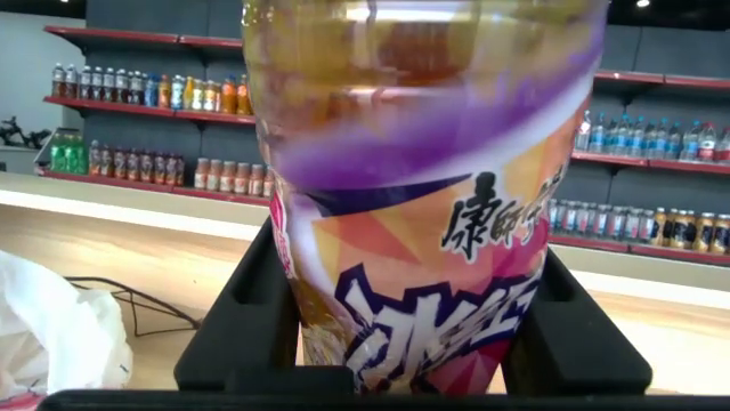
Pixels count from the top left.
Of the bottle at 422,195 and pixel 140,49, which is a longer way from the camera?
Pixel 140,49
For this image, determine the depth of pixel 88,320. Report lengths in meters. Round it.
0.37 m
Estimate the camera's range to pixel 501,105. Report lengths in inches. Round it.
2 in
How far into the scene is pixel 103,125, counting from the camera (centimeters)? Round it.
187 cm
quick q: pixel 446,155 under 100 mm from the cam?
Yes
